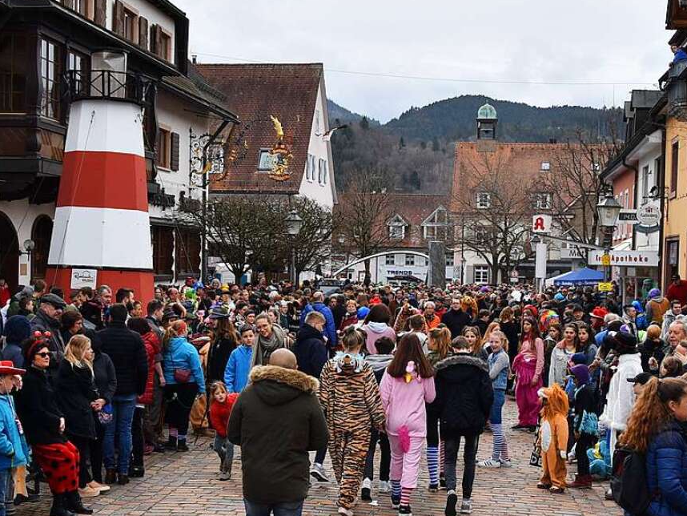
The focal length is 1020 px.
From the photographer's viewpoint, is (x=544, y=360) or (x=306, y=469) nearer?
(x=306, y=469)

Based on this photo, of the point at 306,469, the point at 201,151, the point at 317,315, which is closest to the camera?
the point at 306,469

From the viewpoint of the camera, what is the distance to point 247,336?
40.3 ft

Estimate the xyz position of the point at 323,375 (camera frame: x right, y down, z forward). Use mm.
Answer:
(-206, 1182, 10274)

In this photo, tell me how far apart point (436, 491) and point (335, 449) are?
1794 millimetres

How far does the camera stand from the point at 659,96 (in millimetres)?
33217

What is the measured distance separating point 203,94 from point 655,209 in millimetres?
16473

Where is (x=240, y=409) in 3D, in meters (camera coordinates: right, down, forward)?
(-0.72, 1.06, 7.09)

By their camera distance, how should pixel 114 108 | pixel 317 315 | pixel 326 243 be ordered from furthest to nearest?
1. pixel 326 243
2. pixel 114 108
3. pixel 317 315

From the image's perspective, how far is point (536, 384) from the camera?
598 inches

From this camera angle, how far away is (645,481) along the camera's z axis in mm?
6666

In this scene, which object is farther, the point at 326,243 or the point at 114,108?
the point at 326,243

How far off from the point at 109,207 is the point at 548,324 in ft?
25.9

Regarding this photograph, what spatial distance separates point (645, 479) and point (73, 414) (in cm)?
561

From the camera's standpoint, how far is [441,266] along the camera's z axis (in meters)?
48.4

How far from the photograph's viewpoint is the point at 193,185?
108 feet

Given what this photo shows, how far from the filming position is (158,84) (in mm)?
27512

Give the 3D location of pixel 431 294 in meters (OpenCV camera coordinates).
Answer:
(2.46, 1.02, 28.67)

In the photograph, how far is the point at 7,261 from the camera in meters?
21.0

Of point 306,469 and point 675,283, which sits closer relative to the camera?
point 306,469

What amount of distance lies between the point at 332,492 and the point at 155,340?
2887 millimetres

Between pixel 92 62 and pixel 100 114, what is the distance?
408 centimetres

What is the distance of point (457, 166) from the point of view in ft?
261
